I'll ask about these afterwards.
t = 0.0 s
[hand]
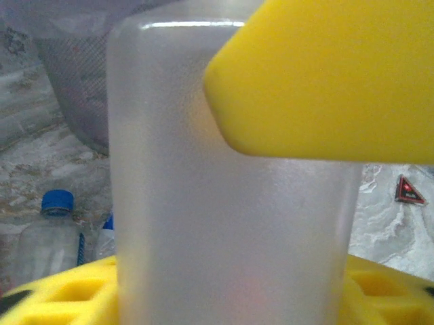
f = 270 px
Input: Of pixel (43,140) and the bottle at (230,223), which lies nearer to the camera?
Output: bottle at (230,223)
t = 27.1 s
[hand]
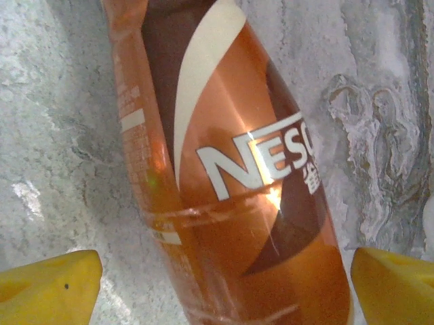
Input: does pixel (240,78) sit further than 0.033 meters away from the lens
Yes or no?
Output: yes
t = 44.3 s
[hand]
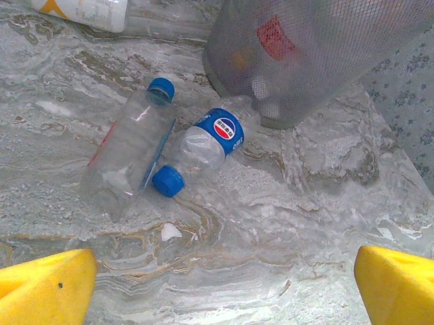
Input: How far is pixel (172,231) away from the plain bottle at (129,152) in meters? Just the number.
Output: 0.095
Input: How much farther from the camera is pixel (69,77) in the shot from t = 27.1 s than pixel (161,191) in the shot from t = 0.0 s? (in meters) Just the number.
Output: 0.045
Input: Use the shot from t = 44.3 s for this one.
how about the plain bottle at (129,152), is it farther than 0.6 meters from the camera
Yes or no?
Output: no
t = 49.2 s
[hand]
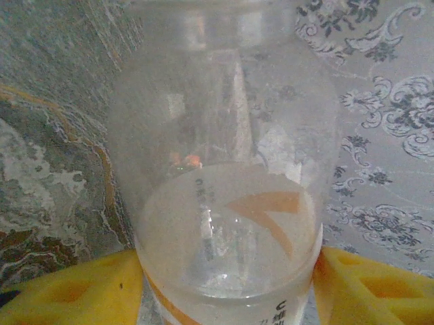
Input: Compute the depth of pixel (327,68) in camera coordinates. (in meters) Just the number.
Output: 0.145
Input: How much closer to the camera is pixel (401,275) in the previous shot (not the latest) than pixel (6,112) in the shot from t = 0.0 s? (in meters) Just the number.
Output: 0.296
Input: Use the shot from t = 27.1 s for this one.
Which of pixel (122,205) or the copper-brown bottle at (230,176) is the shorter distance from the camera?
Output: copper-brown bottle at (230,176)
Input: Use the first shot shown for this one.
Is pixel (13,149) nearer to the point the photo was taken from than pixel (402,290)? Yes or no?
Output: no
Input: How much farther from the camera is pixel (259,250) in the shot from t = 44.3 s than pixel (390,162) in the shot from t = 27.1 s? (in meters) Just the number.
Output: 0.160
